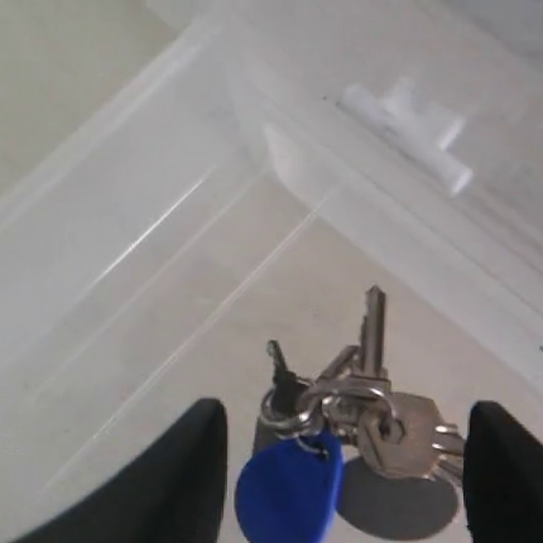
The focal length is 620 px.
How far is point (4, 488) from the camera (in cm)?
26.1
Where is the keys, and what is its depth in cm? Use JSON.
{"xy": [365, 423], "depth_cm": 18.7}
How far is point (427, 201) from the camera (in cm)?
30.0
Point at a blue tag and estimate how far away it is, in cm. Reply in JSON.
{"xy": [289, 494], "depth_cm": 17.9}
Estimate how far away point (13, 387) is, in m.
0.273
